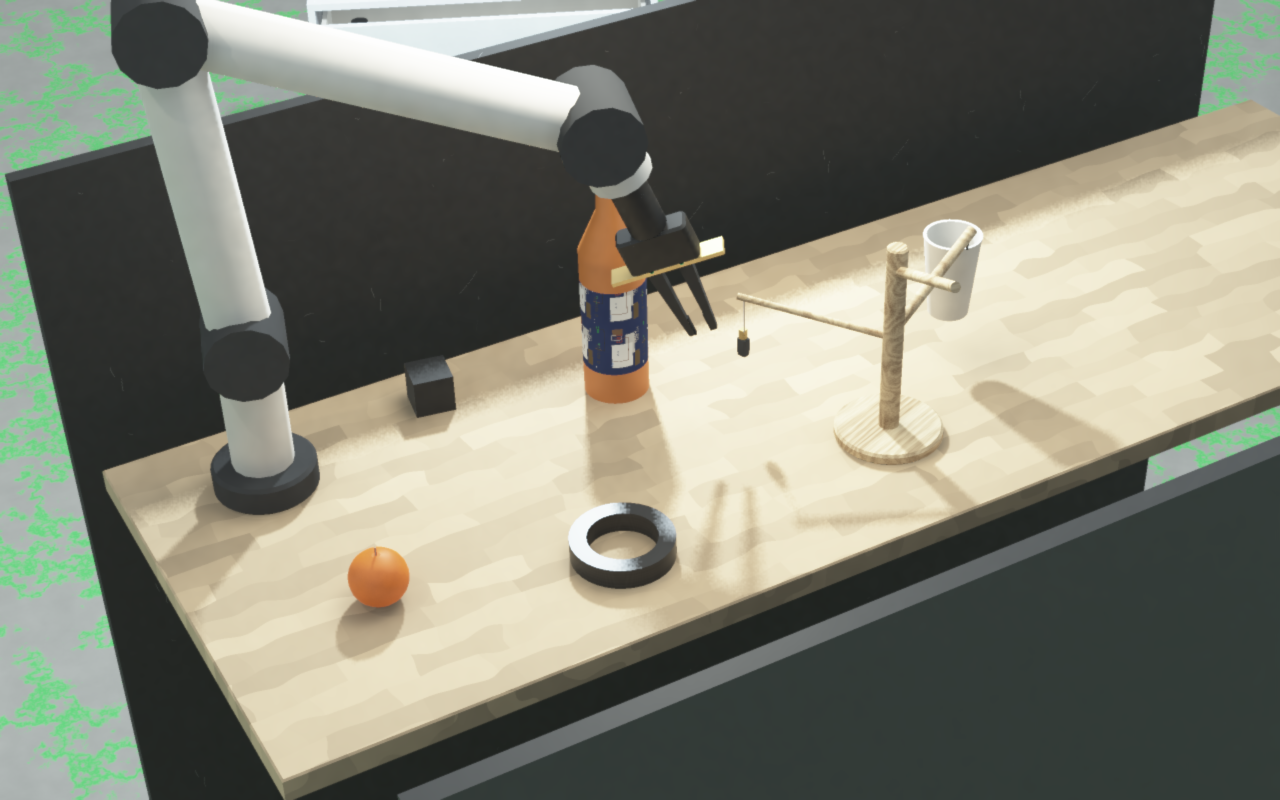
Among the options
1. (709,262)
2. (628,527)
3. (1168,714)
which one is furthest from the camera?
(709,262)

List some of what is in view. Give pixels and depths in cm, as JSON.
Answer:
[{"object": "block", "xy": [430, 386], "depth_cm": 238.5}, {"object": "cup", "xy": [958, 271], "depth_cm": 235.5}]

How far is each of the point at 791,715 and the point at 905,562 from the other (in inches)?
66.27

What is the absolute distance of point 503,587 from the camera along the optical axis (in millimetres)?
2157

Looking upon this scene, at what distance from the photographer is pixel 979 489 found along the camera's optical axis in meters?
2.27

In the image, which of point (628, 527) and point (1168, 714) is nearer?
point (1168, 714)

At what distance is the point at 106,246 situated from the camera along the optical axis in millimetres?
2322

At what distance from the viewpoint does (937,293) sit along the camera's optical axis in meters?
2.38

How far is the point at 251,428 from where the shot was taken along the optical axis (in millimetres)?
2222

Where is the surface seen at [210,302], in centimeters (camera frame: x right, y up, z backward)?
(-43.7, 9.9, -213.2)

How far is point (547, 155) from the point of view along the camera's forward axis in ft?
8.39

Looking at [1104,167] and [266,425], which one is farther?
[1104,167]

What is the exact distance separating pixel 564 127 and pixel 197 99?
35.3cm

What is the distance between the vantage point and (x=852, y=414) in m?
2.36

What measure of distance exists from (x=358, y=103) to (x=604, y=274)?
1.307ft

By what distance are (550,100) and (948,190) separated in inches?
39.96

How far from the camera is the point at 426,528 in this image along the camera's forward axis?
2.24 metres

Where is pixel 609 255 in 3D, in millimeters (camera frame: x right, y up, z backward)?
(-34, 159, -2305)
